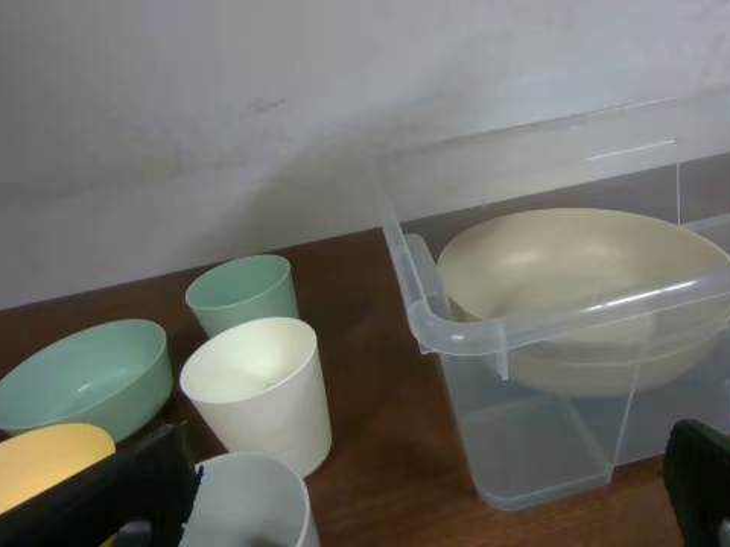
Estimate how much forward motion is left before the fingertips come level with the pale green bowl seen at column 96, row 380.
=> 26.2 cm.
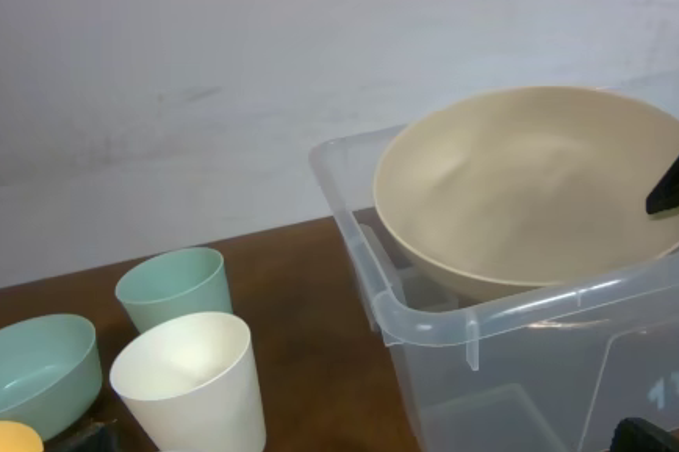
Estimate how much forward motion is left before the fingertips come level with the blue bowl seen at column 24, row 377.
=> 26.3 cm.
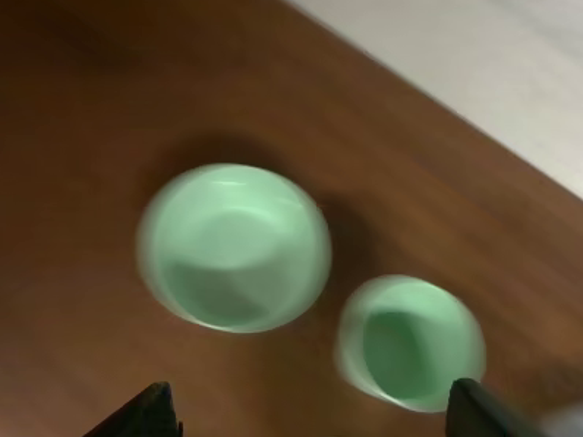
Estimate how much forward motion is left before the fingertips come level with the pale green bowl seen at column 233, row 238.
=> 26.1 cm.
